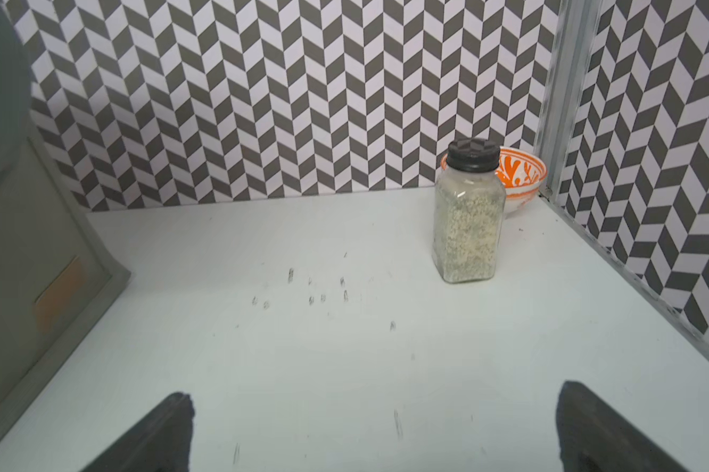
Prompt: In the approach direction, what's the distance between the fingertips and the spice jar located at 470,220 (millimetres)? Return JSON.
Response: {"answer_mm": 202}

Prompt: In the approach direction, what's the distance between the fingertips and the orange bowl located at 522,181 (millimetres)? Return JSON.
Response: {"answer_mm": 334}

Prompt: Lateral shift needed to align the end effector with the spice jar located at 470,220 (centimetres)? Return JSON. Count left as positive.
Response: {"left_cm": -11.0}

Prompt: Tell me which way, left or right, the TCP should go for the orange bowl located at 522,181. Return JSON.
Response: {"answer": "right"}

